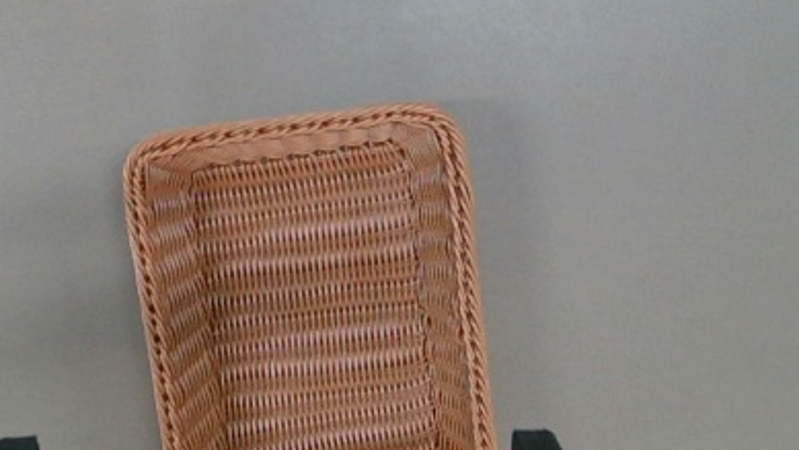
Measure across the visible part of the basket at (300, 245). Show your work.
Actual size ≈ 23.9 cm
Edges: (152, 359), (480, 321)
Size in the image = √((480 - 152)² + (359 - 321)²) = 330 px
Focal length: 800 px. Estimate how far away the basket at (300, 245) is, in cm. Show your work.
Distance from the camera = focal length · actual size / size in the image = 800 · 23.9 / 330 = 57.9 cm
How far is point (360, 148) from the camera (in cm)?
61.2
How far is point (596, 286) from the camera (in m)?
0.62
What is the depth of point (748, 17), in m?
0.59
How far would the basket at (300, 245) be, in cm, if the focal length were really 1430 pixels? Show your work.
Distance from the camera = focal length · actual size / size in the image = 1430 · 23.9 / 330 = 103.6 cm
